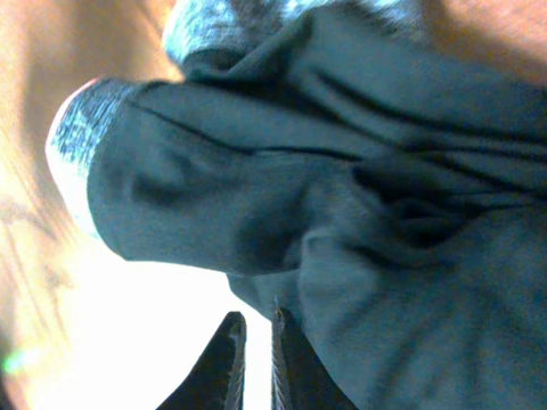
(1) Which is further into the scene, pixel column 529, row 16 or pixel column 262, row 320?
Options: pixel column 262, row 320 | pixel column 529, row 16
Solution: pixel column 262, row 320
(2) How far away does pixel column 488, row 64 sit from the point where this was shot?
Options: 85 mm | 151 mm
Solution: 151 mm
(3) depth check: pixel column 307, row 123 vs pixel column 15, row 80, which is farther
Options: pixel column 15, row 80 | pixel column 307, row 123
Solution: pixel column 15, row 80
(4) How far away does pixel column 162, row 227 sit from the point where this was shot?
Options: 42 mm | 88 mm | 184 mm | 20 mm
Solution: 184 mm
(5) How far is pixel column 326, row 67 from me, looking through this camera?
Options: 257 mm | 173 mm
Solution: 173 mm
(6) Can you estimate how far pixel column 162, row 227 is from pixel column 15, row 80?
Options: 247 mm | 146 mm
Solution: 247 mm
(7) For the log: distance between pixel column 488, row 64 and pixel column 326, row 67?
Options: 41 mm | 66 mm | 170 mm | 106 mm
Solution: 66 mm
